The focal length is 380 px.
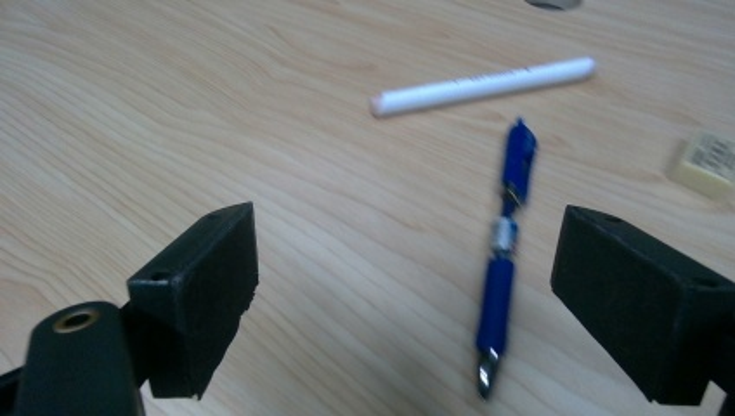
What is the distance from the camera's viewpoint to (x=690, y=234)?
0.174 meters

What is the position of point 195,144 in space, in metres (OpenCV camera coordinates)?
(-0.097, -0.036, 0.212)

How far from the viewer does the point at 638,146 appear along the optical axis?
0.678 feet

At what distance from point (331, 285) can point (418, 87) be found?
12.9 cm

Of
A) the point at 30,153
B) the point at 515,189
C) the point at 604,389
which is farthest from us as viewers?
the point at 30,153

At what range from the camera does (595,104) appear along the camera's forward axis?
0.228 metres

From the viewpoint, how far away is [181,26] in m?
0.289

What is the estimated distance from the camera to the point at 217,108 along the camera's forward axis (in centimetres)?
23.1

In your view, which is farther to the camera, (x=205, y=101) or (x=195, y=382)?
(x=205, y=101)

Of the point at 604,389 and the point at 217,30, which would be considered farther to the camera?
the point at 217,30

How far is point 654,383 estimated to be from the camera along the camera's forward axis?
0.068 m

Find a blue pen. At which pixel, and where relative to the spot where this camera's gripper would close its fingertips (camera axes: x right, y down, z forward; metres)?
[503, 255], offset (0.048, 0.014, 0.045)

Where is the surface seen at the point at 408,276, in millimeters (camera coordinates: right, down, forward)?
(18, 30, 163)

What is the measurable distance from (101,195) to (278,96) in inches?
4.41

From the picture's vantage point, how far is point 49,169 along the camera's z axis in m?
0.204

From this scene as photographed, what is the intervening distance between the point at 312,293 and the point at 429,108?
0.435 feet

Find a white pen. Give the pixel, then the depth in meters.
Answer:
(481, 84), 0.224 meters

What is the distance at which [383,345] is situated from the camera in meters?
0.146

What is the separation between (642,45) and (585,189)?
0.154 meters

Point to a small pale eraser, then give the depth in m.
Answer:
[706,163], 0.182 m
